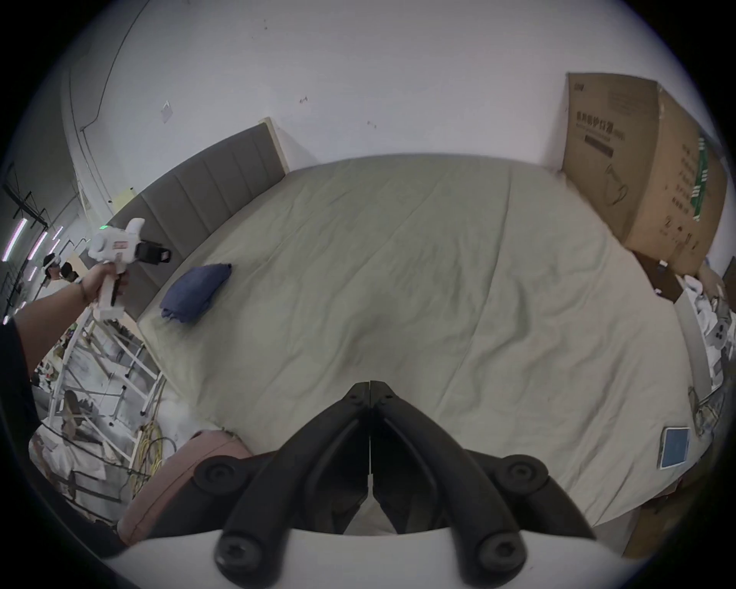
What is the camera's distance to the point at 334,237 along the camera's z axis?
1.611ft

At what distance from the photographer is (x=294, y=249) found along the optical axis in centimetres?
49.8

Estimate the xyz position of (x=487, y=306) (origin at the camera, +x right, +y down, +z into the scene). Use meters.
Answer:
(0.179, 0.017, 0.296)

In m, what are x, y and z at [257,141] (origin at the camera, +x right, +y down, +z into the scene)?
(-0.590, -0.821, 0.877)

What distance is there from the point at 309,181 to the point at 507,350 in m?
0.963

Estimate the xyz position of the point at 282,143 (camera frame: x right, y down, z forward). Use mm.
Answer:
(-505, -900, 1026)

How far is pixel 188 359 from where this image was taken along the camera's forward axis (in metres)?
0.343

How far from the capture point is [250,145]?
0.847m

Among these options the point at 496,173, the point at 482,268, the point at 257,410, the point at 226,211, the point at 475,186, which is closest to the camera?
the point at 257,410

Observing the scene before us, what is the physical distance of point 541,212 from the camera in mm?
426

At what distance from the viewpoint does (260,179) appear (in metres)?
0.968

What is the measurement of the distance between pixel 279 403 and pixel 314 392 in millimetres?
55

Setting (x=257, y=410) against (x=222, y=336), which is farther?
(x=222, y=336)

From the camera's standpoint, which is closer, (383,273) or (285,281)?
(383,273)

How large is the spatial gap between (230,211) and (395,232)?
0.855m

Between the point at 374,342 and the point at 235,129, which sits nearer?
the point at 374,342

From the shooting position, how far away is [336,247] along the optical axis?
0.463 meters

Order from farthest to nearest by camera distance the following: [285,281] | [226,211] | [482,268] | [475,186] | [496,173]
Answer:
[226,211]
[496,173]
[475,186]
[285,281]
[482,268]

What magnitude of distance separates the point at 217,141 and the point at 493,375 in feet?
6.340

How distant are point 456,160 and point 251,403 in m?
1.020

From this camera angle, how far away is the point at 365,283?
37.4 cm

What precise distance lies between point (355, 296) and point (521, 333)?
0.265 m

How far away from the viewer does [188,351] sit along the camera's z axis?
358mm
